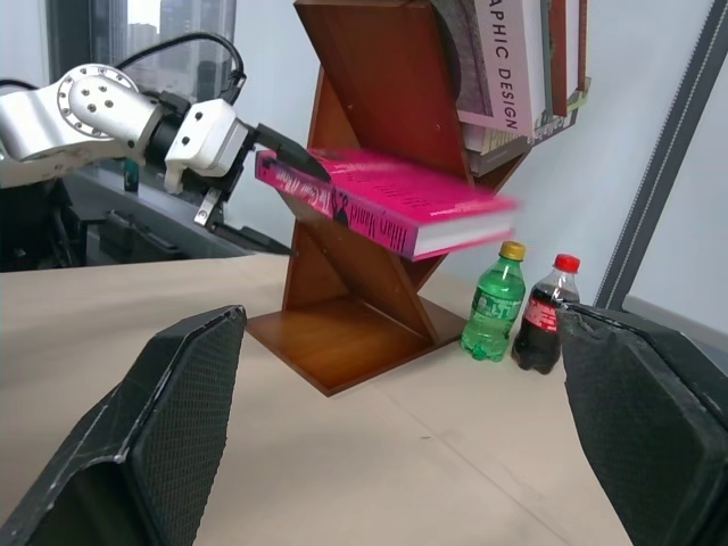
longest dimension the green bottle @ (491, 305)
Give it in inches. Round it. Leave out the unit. 6
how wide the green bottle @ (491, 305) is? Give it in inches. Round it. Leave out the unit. 2
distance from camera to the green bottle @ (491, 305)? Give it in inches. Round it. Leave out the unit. 22
